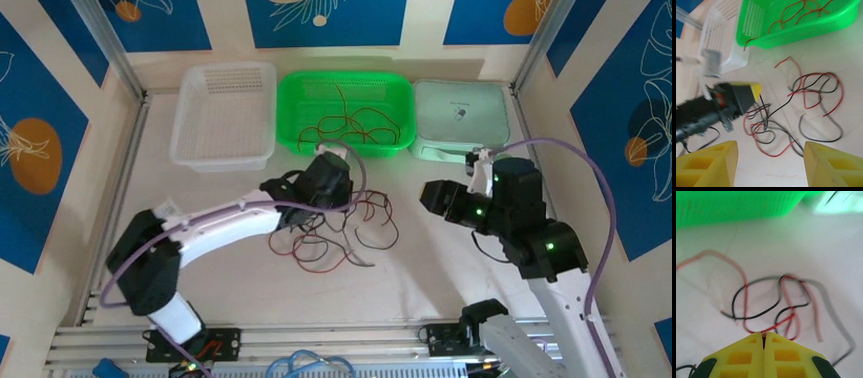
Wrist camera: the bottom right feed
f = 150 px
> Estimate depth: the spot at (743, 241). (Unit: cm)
The spot at (743, 241) sits about 25.3 cm away.
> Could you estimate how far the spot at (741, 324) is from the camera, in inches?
It's about 8.5 in away.
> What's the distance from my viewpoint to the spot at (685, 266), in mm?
Estimated at 217 mm.
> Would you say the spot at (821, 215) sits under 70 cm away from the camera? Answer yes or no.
Yes
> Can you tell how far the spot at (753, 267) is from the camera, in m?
Depth: 0.245 m.
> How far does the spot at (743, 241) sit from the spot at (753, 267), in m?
approx 0.048 m
